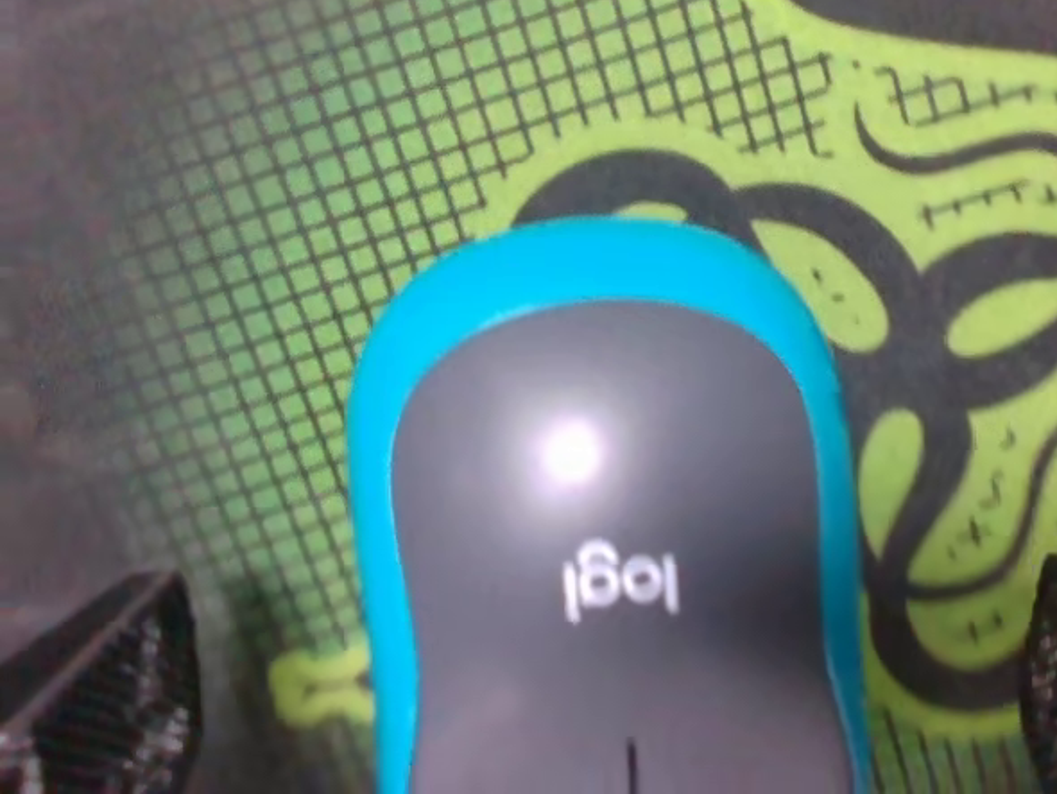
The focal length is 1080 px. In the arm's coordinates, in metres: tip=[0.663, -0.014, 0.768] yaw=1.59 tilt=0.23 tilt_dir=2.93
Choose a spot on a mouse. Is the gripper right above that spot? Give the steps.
Mouse: at (599, 457)
Going straight down, the gripper lands at: (611, 646)
Offset right in the picture ~ -0.003 m
Offset up in the picture ~ 0.024 m
Picture right, in the arm's axes = (cos(yaw), sin(yaw)) = (cos(1.59), sin(1.59)) = (-0.019, 1.000)
Picture up, in the arm's axes = (-sin(yaw), cos(yaw)) = (-1.000, -0.019)
Move = offset right * picture right + offset up * picture up = -0.003 * (-0.019, 1.000) + 0.024 * (-1.000, -0.019) = (-0.024, -0.003) m
Target = tip + move = (0.663, -0.014) + (-0.024, -0.003) = (0.639, -0.017) m
Length of the move = sqrt((-0.024)**2 + (-0.003)**2) = 0.024 m
Lined up (within 0.02 m)? 0.024 >= 0.02, so no
